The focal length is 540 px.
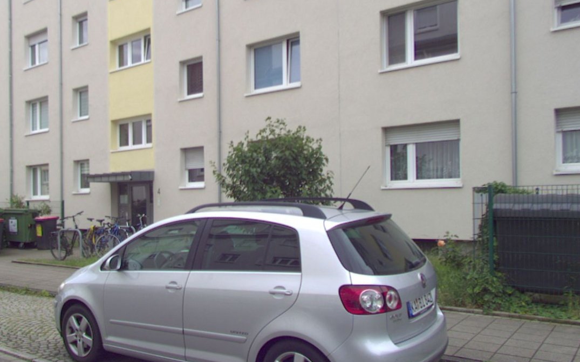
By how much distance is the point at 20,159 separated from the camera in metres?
21.6

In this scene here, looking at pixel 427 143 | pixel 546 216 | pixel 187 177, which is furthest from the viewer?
pixel 187 177

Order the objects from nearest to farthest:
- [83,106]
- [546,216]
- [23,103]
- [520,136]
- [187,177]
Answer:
[546,216] → [520,136] → [187,177] → [83,106] → [23,103]

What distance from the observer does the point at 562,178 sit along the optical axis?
449 inches

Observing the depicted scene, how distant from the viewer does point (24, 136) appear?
845 inches

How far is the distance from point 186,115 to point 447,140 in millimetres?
7688

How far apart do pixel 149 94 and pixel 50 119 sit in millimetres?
5773

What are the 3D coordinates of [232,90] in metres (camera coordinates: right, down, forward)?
(-1.69, -2.54, 15.64)

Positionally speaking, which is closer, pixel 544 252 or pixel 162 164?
pixel 544 252

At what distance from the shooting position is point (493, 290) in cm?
719

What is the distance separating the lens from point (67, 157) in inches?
781

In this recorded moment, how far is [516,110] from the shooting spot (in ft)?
38.6

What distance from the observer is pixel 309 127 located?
46.9ft

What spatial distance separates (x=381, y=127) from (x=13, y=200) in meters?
16.6

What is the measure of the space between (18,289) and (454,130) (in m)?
9.67

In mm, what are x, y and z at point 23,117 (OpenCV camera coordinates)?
(-11337, -2671, 21558)

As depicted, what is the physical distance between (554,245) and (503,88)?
5.69 meters

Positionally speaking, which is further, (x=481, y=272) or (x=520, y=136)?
(x=520, y=136)

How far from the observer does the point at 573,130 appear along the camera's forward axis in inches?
458

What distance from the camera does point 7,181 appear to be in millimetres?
22183

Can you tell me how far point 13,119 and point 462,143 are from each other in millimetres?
18379

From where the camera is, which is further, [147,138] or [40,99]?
[40,99]

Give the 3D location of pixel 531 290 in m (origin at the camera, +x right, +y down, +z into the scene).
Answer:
(2.93, 1.33, 7.23)
